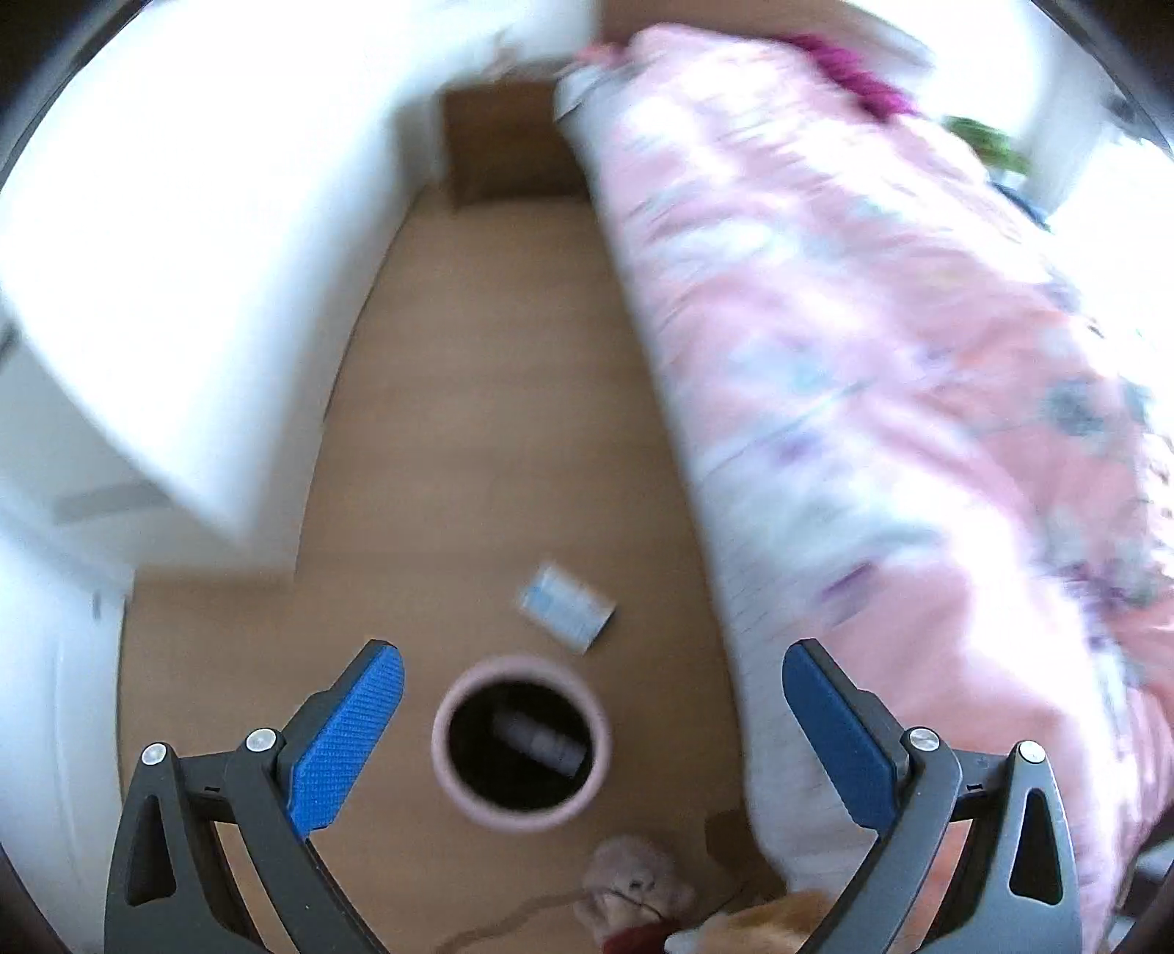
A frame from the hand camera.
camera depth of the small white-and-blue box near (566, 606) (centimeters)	67.6
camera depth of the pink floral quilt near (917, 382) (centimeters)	26.5
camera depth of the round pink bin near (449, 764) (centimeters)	38.5
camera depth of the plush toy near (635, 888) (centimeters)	44.7
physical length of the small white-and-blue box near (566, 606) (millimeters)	141
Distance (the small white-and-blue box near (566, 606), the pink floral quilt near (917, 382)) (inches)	21.8
